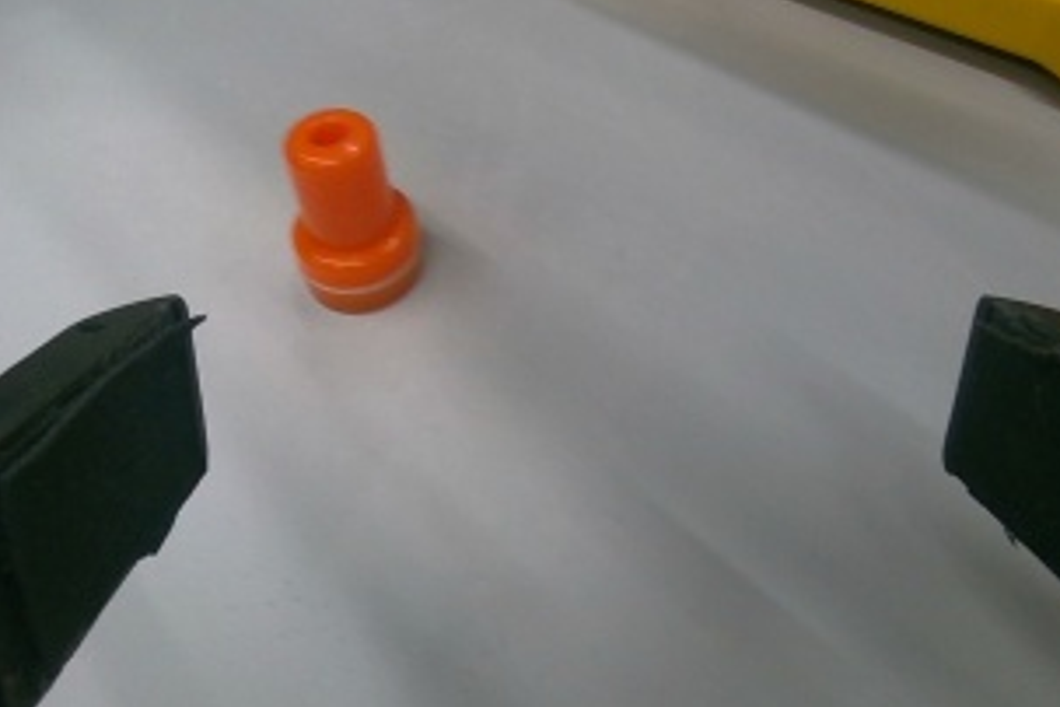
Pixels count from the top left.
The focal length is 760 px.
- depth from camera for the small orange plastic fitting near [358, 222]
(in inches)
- 5.7 inches.
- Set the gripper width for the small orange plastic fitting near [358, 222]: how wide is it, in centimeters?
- 2.3 centimeters
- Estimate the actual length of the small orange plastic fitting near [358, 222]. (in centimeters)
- Around 4.1 centimeters, longest side.
